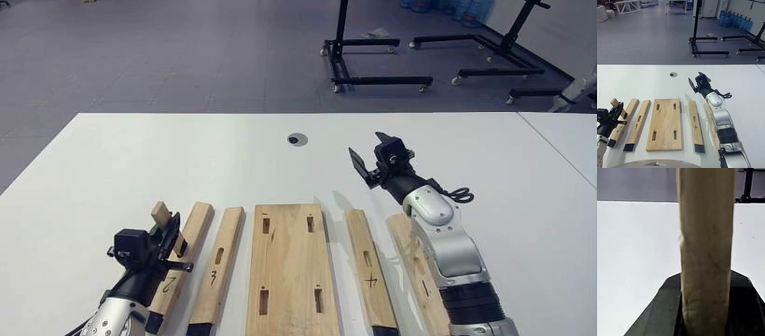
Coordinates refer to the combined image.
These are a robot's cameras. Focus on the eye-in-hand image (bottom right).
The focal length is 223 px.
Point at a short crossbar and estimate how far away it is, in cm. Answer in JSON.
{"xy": [707, 234], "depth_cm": 5.6}
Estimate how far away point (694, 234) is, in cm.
5.6
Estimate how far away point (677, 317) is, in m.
0.065
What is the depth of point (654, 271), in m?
0.261
